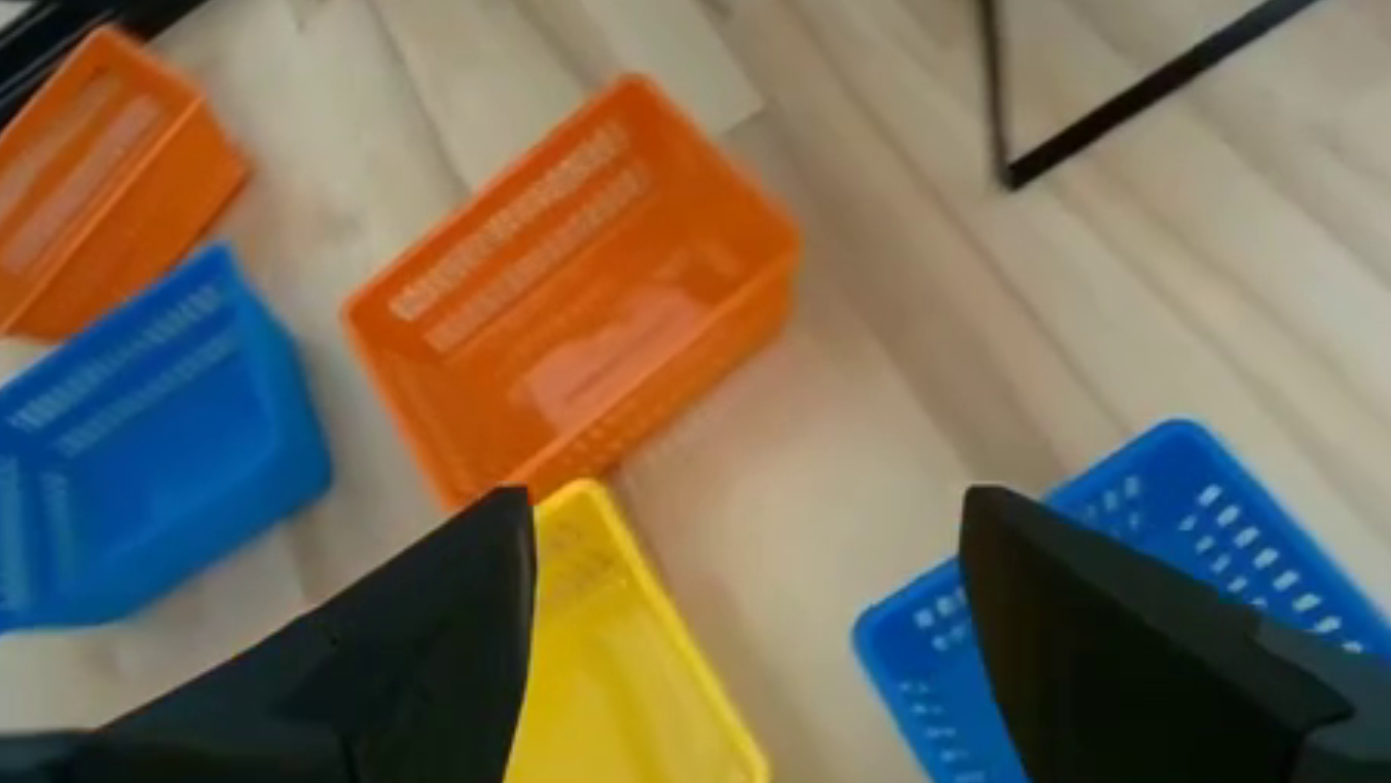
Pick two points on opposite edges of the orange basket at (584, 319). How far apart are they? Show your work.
Actual span ≈ 11.6 cm
Edge pixels: (479, 195), (668, 423)
Apparent span = √((668 − 479)² + (423 − 195)²) = 296 px
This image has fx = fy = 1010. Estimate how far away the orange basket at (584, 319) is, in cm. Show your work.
Distance = focal length × actual span ÷ apparent span = 1010 × 11.6 ÷ 296 = 39.6 cm
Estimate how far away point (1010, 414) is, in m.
0.348
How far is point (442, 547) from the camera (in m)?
0.088
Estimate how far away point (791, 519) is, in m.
0.358
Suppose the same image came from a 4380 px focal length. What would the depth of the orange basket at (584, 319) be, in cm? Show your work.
Distance = focal length × actual span ÷ apparent span = 4380 × 11.6 ÷ 296 = 171.6 cm
